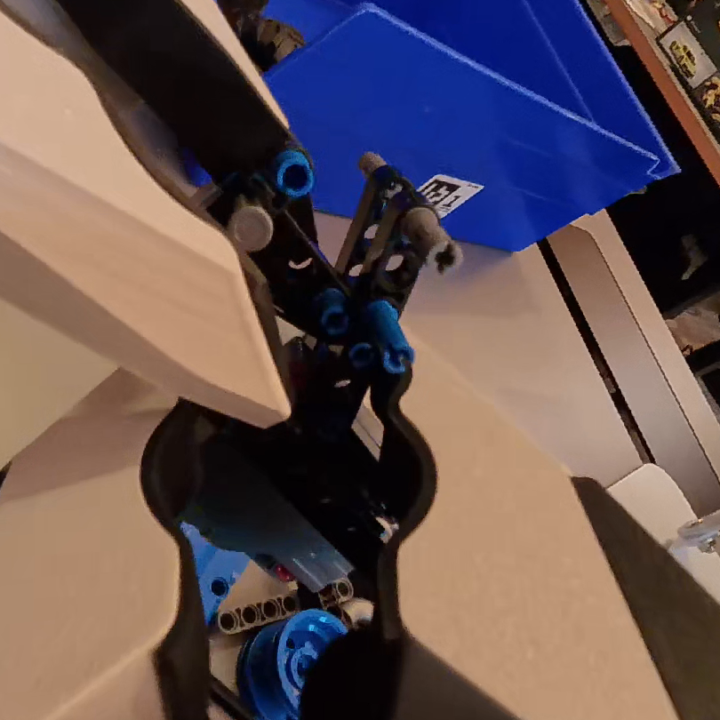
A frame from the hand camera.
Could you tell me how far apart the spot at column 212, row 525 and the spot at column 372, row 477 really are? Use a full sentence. The straight-line distance between the spot at column 212, row 525 and the spot at column 372, row 477 is 1.2 inches.
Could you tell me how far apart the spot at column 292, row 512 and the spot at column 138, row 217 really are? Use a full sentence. The straight-line distance between the spot at column 292, row 512 and the spot at column 138, row 217 is 2.4 inches.
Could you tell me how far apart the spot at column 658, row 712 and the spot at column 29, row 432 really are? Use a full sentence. The straight-line distance between the spot at column 658, row 712 and the spot at column 29, row 432 is 6.8 inches.
